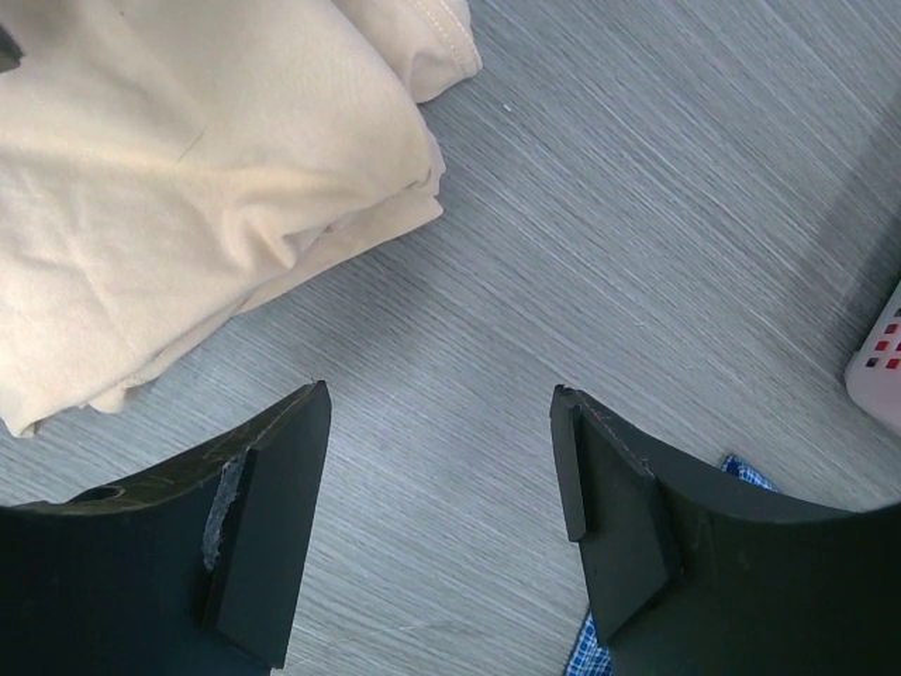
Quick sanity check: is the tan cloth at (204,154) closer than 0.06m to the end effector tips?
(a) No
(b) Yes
a
